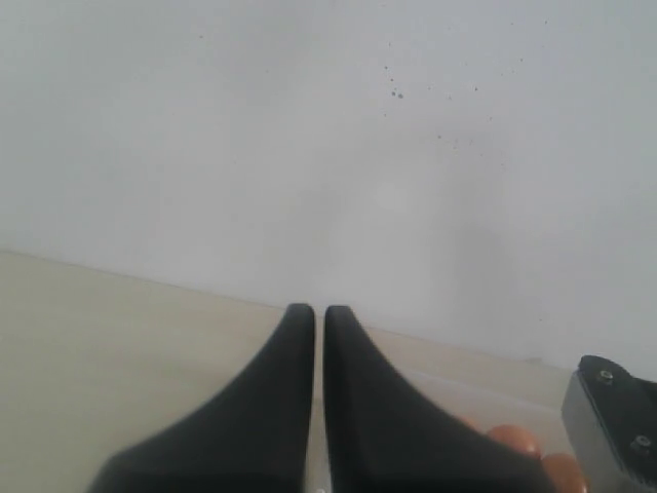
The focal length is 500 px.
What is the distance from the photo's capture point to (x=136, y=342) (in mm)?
558

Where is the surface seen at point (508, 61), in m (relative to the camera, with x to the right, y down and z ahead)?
(0.210, -0.187, 0.587)

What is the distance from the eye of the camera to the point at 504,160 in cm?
63.1

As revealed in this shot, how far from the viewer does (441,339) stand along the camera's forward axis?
72.4 centimetres

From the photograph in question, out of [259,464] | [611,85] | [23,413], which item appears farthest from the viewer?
[611,85]

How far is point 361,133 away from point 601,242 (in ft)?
1.118

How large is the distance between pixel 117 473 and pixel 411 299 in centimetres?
67.8

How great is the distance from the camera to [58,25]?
23.91 inches

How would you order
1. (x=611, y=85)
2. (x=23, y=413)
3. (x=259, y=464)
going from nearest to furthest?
(x=259, y=464), (x=23, y=413), (x=611, y=85)

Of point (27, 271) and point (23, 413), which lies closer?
point (23, 413)

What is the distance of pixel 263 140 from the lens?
0.639 meters

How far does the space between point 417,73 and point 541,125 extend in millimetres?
163

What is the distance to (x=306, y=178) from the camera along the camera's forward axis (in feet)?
2.151

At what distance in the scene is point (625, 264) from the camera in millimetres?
668

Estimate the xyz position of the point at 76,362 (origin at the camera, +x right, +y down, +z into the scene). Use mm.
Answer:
(-244, 135, 498)

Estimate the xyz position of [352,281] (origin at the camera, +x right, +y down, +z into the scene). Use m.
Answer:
(0.036, 0.082, 0.707)

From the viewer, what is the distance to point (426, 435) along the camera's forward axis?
63 mm

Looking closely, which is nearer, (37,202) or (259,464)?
(259,464)

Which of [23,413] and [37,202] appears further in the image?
[37,202]

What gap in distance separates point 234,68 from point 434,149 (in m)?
0.265

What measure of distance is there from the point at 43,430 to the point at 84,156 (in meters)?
0.366

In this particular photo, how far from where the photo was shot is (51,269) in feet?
2.228

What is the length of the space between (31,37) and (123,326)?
365mm
